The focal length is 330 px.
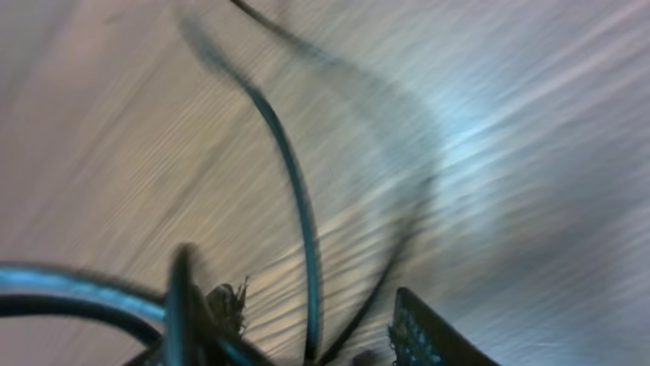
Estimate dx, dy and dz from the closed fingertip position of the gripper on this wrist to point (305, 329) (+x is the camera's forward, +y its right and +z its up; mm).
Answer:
(130, -11, -67)

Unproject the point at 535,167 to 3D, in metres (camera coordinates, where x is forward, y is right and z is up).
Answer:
(0.170, 0.111, 0.007)

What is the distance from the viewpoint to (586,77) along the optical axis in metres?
0.161

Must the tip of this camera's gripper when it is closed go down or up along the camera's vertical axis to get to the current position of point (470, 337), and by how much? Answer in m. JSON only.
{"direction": "down", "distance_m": 0.051}

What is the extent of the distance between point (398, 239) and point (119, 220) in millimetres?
269

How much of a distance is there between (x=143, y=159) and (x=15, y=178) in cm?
24.4

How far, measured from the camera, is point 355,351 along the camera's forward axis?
0.686ft

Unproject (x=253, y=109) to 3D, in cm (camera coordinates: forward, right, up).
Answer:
(25.0, -5.2, 5.5)

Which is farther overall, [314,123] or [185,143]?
[185,143]

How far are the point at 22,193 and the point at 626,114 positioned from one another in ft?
1.865

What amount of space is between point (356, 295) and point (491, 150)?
117mm

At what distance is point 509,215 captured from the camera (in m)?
0.174

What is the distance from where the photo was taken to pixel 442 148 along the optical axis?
190 mm

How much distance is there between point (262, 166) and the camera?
0.802 feet

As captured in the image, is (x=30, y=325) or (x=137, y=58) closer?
(x=137, y=58)

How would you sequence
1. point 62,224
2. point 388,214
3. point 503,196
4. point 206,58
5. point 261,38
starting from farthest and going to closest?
1. point 62,224
2. point 206,58
3. point 261,38
4. point 388,214
5. point 503,196

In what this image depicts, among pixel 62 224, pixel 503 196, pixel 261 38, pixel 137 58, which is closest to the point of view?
pixel 503 196

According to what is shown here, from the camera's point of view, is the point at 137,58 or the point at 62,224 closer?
the point at 137,58

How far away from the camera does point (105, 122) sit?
13.03 inches

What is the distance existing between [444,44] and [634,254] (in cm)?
14.1

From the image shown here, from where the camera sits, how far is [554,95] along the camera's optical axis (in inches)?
6.58

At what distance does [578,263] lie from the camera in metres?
0.161

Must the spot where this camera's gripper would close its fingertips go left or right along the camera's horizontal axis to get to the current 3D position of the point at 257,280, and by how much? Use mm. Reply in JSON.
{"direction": "left", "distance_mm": 48}

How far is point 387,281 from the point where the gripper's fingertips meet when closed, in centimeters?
11.7

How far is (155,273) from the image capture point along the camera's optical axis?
291mm

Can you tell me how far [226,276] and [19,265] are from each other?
32.7 cm

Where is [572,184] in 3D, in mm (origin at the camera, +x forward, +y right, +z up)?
(163, 125, -2)
